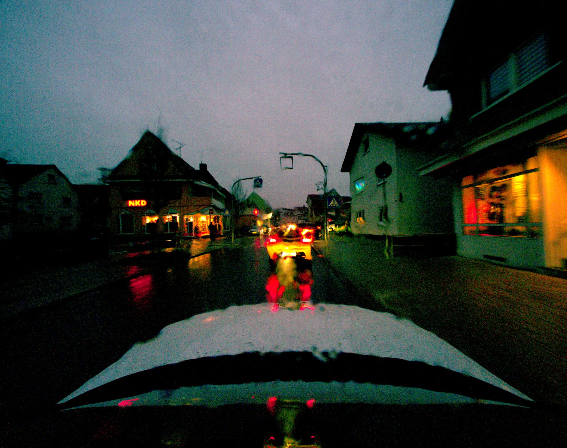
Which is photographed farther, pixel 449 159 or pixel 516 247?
pixel 449 159

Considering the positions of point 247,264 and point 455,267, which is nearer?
point 455,267

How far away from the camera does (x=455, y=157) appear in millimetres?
6439

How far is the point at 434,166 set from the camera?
7.47 metres

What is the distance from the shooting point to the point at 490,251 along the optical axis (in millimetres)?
6561

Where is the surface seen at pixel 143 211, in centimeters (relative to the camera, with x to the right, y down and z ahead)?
(-1704, -134, 2514)

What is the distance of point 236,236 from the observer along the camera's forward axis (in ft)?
76.9

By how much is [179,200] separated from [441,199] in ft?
84.1

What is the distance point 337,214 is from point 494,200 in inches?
750

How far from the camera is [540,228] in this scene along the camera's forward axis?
195 inches

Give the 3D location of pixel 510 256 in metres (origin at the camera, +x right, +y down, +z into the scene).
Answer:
(6.25, 0.95, 5.95)

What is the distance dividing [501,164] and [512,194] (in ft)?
2.98

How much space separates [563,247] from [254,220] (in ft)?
139

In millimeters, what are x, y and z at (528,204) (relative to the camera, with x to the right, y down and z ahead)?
(6276, -474, 5530)

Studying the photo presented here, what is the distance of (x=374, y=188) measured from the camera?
1528 centimetres

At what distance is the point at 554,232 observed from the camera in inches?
191

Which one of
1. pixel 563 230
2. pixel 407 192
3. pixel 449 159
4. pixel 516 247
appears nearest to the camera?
pixel 563 230

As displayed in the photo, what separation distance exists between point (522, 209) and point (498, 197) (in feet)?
2.91

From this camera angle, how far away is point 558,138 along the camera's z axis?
455cm

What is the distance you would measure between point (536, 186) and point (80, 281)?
12.4 metres

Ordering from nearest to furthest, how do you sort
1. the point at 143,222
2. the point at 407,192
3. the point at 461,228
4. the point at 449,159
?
the point at 449,159 < the point at 461,228 < the point at 407,192 < the point at 143,222

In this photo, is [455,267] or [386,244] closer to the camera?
[455,267]

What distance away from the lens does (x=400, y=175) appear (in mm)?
12297
